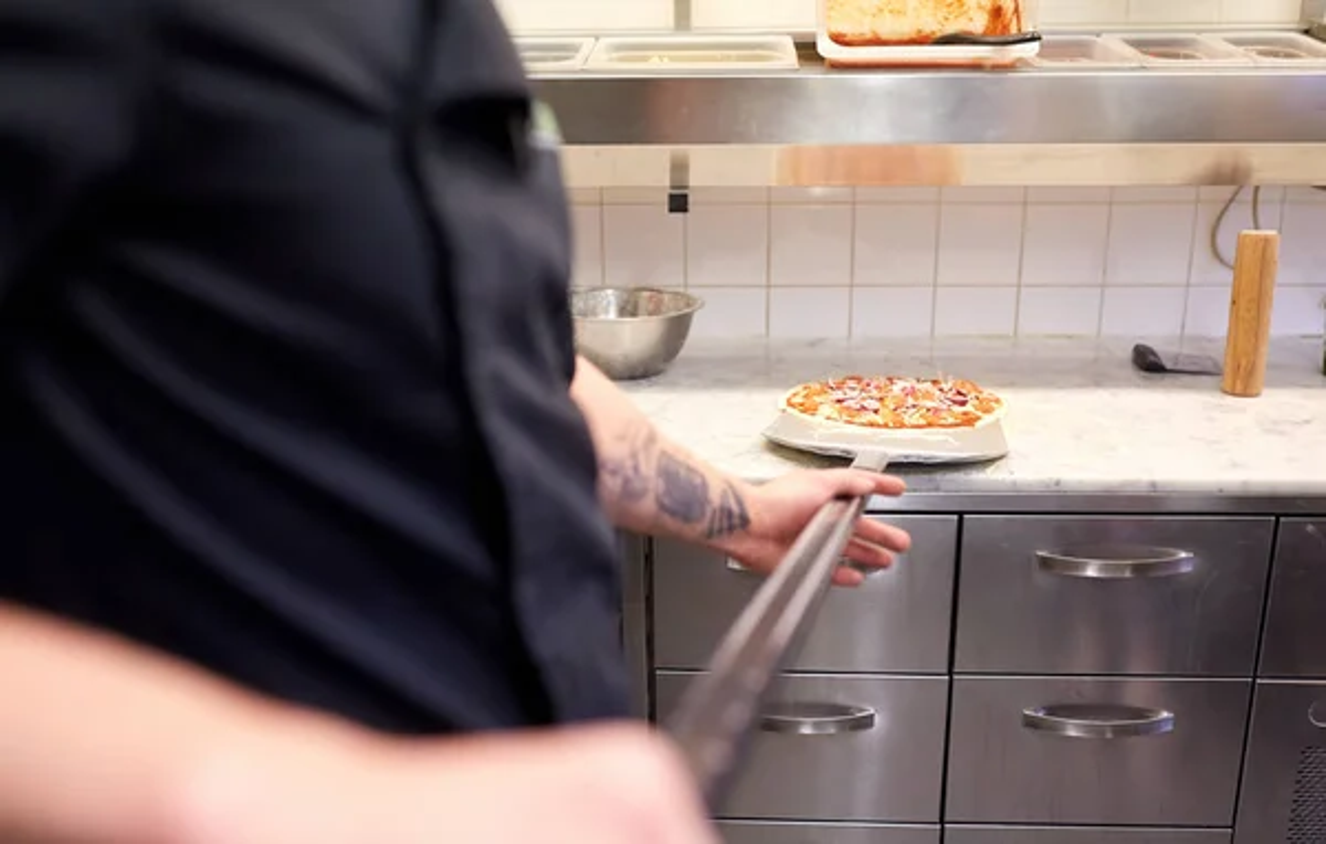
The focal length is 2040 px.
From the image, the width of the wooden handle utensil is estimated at 0.06 m.
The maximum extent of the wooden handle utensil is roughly 0.24 m.
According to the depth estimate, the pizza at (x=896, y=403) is 2.87 m from the camera.
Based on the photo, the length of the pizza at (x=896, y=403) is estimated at 0.31 m.
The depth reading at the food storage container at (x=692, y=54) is 3.05 m.
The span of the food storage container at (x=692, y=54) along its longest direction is 0.31 m.
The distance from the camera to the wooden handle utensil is 2.97 m.
